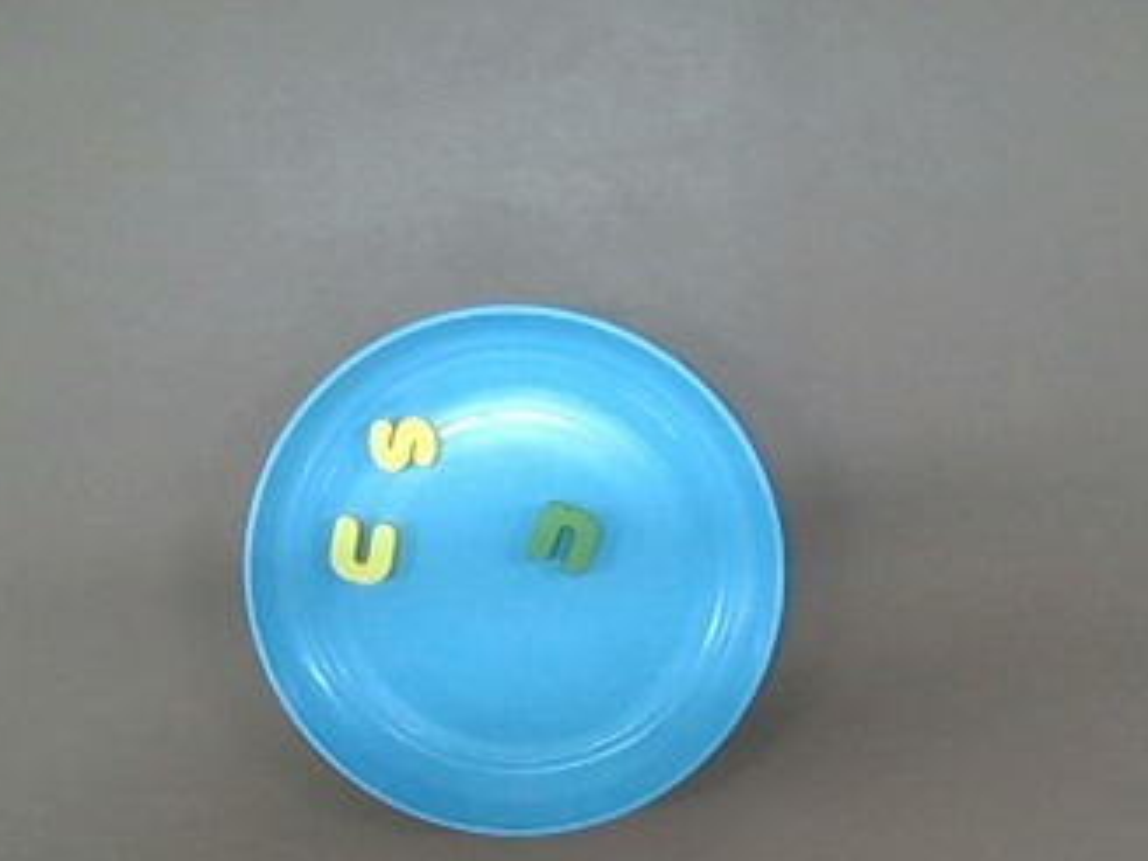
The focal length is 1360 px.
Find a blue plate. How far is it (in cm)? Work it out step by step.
Position in the image: (495, 722)
Edge pixels: (243, 570), (785, 570)
Size in pixels = 785 - 243 = 542 px
Physical size ≈ 19.8 cm
Depth = focal length · physical size / size in pixels = 1360 · 19.8 / 542 = 49.7 cm
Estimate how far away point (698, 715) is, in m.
0.51
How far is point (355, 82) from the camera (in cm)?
48.4
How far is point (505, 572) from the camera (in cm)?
51.4
